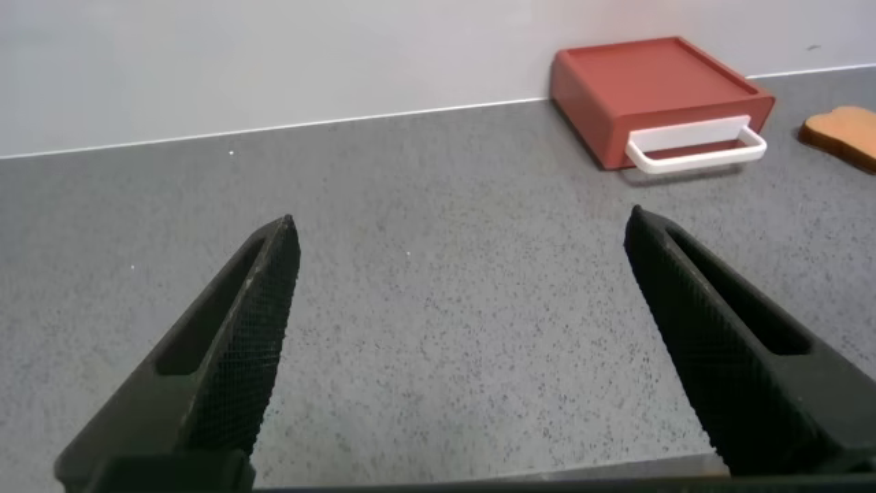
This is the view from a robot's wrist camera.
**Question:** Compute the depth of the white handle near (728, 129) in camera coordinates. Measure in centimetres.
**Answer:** ~53.1cm

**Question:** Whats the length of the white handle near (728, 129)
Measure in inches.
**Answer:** ~6.1in

